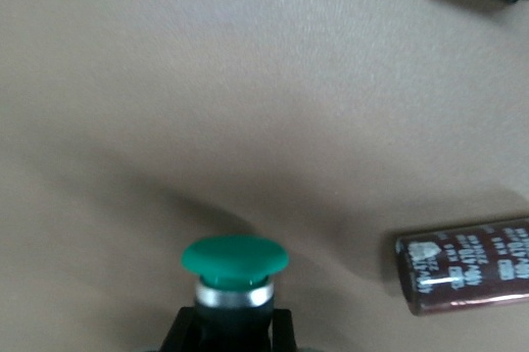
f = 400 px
**The length of the green-capped push button is what?**
Approximately 3.6 cm.

